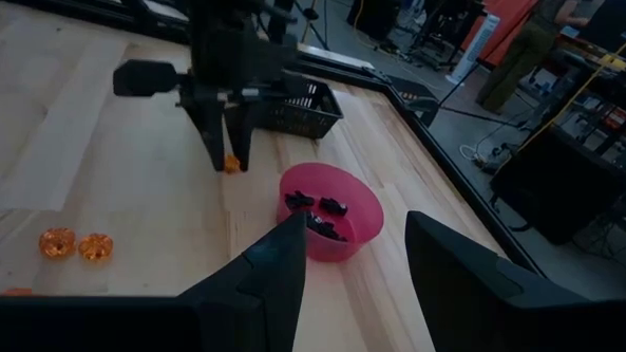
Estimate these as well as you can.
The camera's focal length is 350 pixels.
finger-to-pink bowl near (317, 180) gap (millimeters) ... 305
